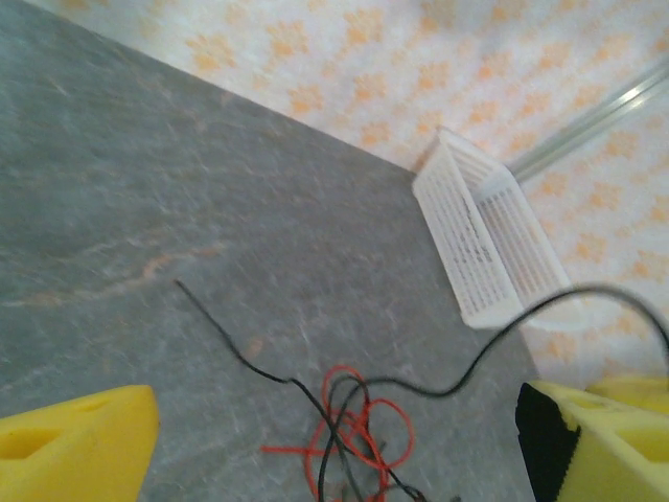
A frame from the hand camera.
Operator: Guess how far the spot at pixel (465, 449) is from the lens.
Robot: I'd estimate 49.1 centimetres.
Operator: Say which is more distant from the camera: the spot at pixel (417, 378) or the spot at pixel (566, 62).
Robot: The more distant is the spot at pixel (566, 62).
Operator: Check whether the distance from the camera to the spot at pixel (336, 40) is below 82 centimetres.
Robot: yes
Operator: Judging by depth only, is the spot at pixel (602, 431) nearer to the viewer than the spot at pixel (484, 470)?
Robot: yes
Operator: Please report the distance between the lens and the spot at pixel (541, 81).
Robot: The depth is 65.0 centimetres.
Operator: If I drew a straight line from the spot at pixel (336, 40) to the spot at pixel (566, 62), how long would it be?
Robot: 37.4 centimetres or so.
